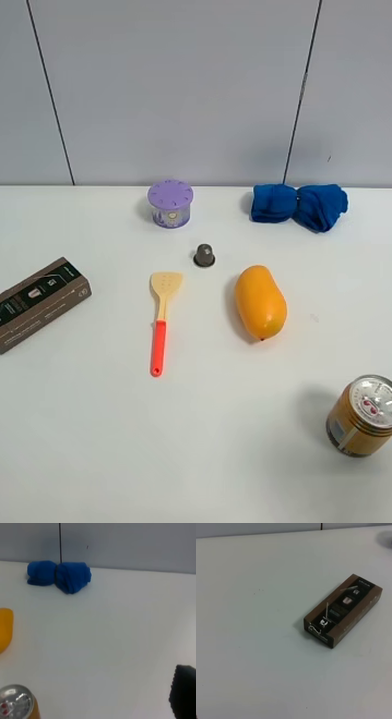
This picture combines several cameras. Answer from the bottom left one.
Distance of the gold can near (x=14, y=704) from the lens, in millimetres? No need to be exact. Approx. 326 mm.
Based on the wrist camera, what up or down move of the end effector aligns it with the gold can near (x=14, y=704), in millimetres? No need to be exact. 152 mm down.
